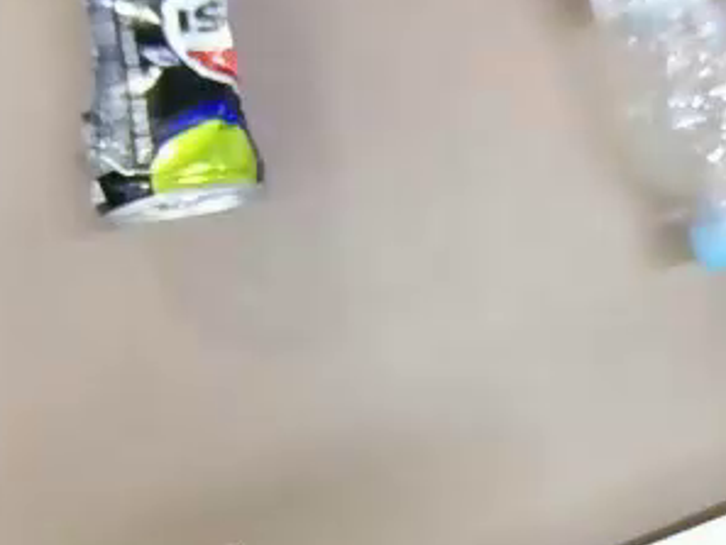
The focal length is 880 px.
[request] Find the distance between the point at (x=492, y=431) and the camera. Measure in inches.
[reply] 11.6
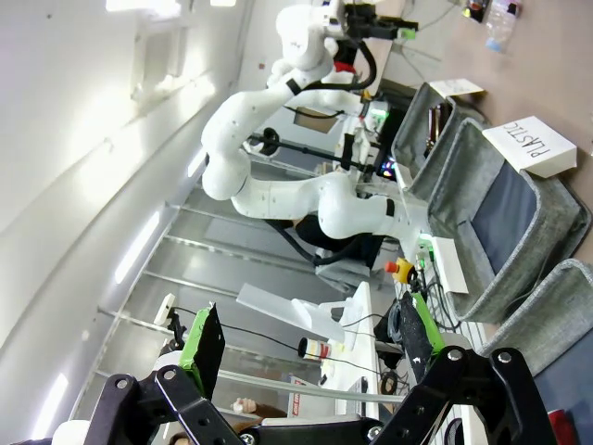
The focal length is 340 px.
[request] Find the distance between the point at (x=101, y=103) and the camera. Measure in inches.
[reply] 89.4
